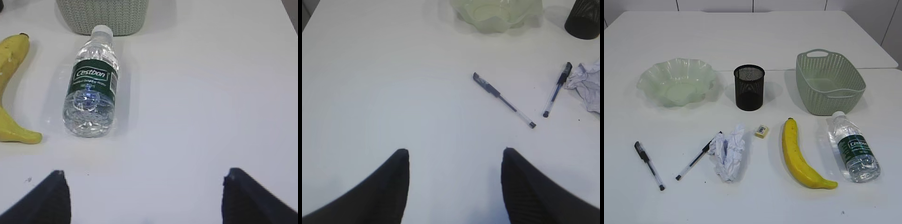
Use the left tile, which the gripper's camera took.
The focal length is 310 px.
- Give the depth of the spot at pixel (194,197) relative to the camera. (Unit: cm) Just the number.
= 35.0
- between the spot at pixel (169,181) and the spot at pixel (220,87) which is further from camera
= spot at pixel (220,87)
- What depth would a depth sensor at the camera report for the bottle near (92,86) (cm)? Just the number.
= 37.1
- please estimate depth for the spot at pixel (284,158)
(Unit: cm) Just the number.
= 38.4
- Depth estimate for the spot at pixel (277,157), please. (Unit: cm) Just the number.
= 38.5
